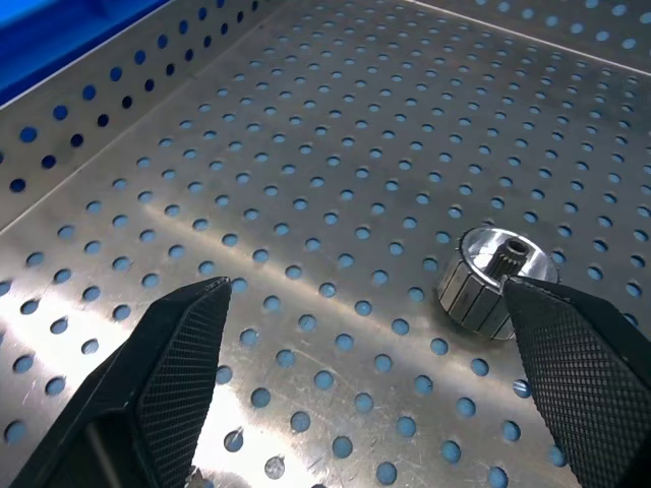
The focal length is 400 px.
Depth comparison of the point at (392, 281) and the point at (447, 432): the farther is the point at (392, 281).
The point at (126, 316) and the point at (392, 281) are 105 millimetres apart.
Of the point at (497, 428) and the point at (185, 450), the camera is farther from the point at (497, 428).
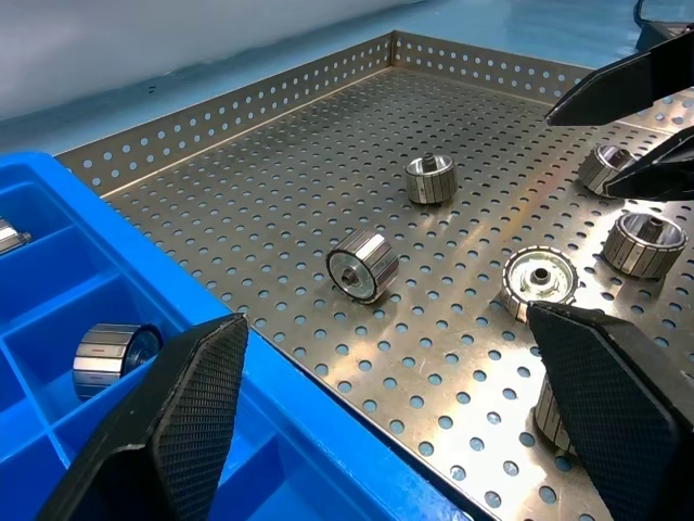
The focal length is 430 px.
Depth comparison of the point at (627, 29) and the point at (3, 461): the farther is the point at (627, 29).
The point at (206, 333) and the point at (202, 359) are 8 millimetres apart.
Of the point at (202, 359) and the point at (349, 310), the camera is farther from the point at (349, 310).
